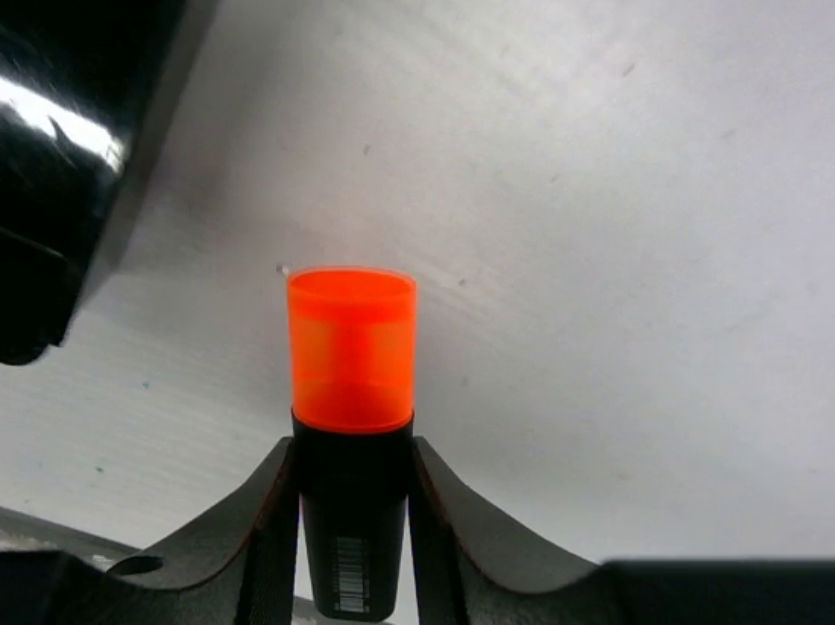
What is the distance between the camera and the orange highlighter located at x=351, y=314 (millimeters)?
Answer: 116 millimeters, roughly.
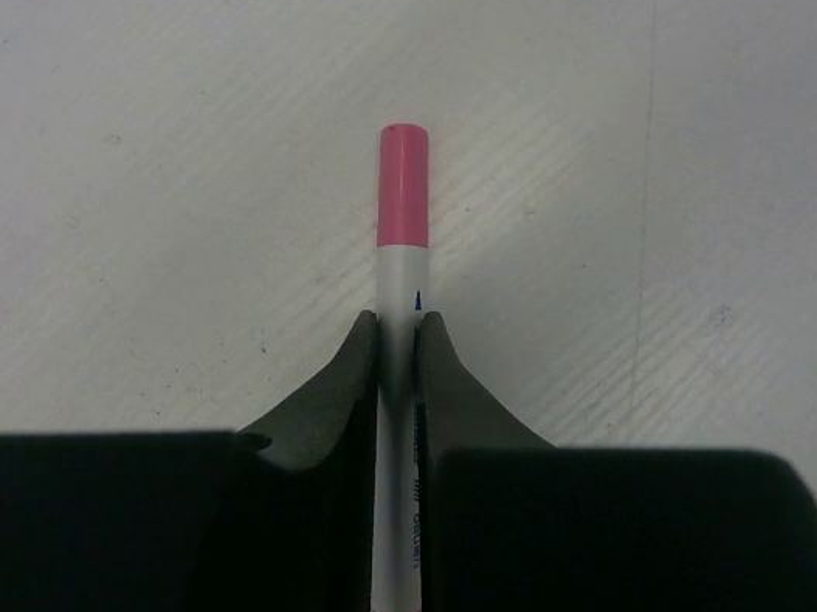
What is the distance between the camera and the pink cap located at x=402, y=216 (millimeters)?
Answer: 146 millimeters, roughly.
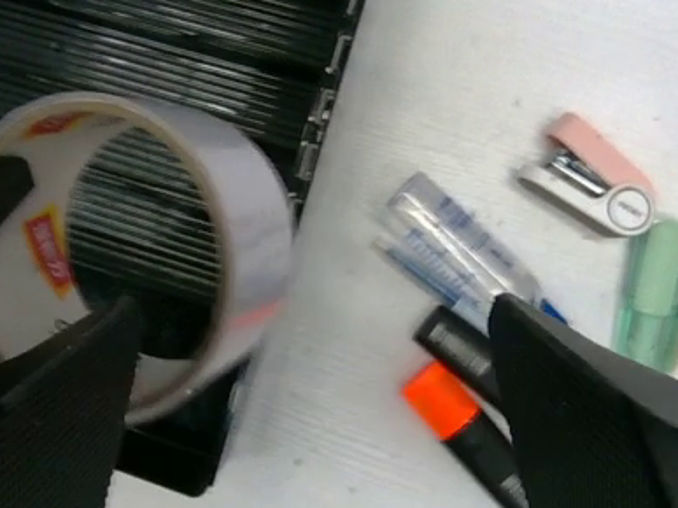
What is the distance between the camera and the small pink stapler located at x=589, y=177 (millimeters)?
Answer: 339 millimeters, roughly.
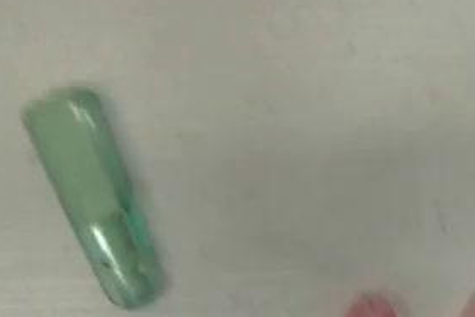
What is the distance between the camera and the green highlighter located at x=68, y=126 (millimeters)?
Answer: 244 millimeters, roughly.
